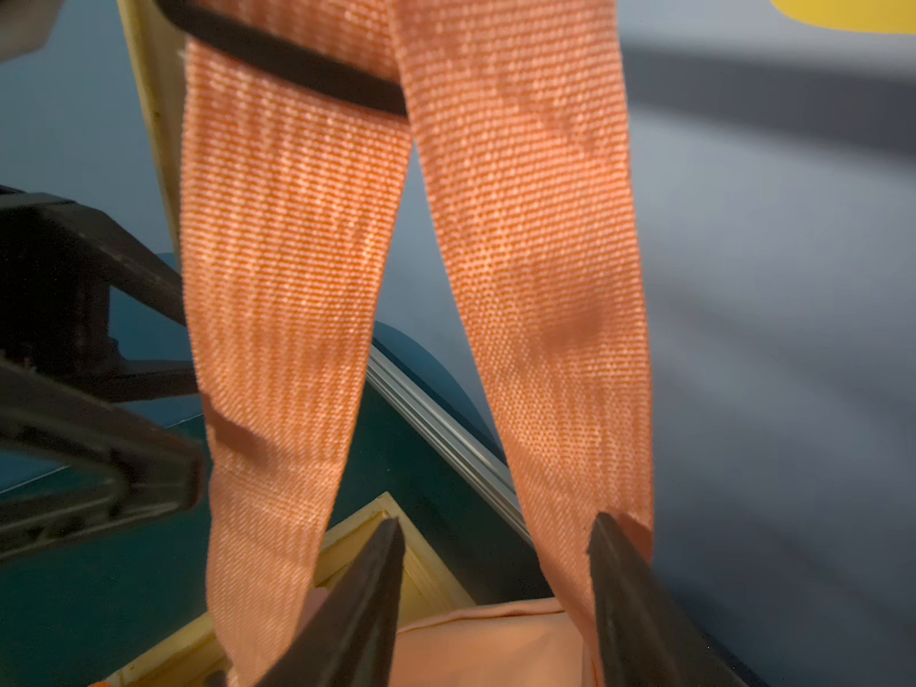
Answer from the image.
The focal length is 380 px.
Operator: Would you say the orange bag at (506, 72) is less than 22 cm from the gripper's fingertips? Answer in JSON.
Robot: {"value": true}
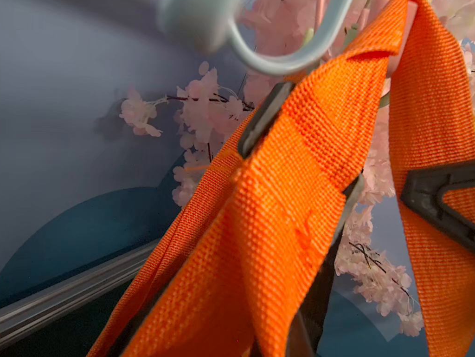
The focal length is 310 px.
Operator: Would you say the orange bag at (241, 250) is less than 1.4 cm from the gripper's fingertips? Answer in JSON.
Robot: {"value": false}
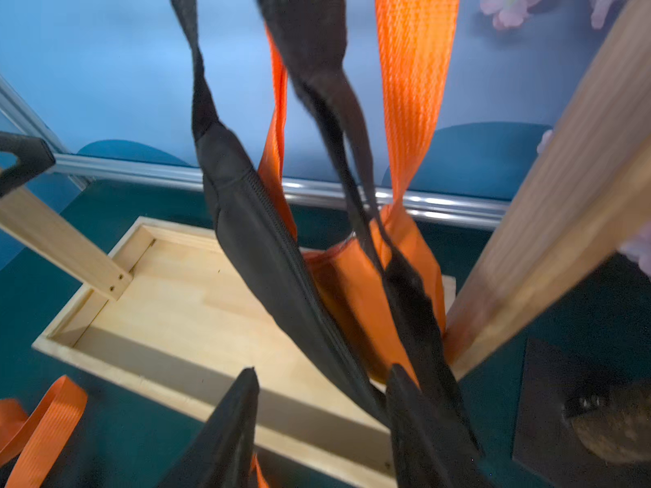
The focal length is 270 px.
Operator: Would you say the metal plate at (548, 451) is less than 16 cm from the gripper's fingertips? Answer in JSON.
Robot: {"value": false}
